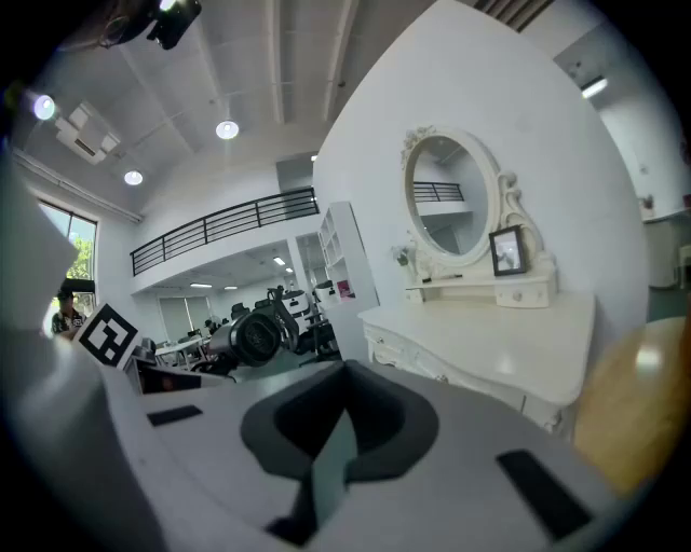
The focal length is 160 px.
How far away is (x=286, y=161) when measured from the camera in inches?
162.51

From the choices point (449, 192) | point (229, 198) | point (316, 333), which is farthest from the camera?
point (229, 198)

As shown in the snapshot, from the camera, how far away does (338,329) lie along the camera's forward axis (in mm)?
1682

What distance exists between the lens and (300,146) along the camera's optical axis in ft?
13.01

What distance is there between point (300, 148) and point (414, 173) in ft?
15.85

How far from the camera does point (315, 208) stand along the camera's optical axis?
3.98 meters

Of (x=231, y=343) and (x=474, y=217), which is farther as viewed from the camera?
(x=474, y=217)

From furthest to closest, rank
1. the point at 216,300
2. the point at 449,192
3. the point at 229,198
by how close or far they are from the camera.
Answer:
the point at 216,300 → the point at 229,198 → the point at 449,192

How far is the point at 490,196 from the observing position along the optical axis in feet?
1.41

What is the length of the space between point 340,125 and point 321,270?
3236 millimetres

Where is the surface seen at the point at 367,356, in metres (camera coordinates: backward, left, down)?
(-1.715, -0.234, 0.905)

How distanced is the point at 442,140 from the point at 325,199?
2695mm

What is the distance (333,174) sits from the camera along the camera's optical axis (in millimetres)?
2193

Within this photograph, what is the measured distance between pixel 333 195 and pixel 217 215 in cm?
330.3

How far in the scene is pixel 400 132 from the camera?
2.395 ft

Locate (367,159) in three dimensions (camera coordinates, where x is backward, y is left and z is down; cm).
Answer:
(-117.6, -17.3, -97.4)

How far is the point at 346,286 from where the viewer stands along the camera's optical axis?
7.874 ft

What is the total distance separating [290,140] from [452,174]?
17.632 feet

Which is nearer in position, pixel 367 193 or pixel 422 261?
pixel 422 261

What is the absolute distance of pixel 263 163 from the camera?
3.81 metres

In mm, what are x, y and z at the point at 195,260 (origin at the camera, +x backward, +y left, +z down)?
(-3199, 3766, -394)

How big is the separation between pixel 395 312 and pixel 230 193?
16.569ft

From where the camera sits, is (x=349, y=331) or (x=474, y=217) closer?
(x=474, y=217)
